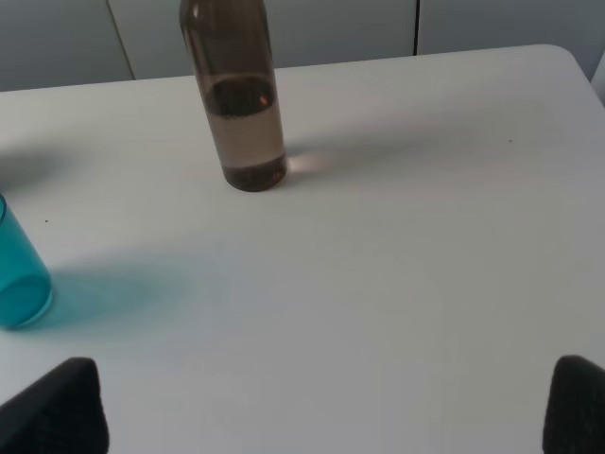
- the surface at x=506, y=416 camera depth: 38 cm
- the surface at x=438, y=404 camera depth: 39 cm
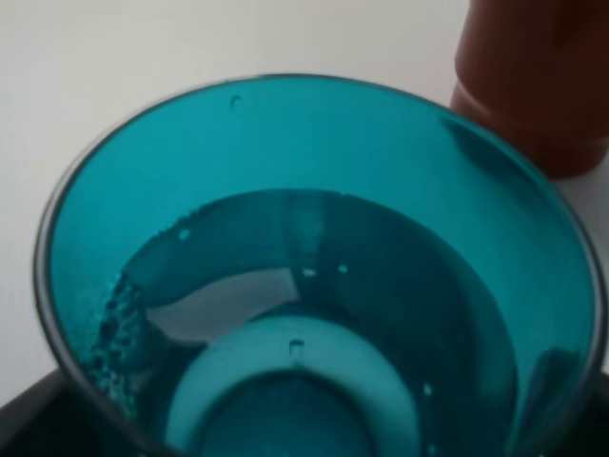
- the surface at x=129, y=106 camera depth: 24 cm
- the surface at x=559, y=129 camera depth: 21 cm
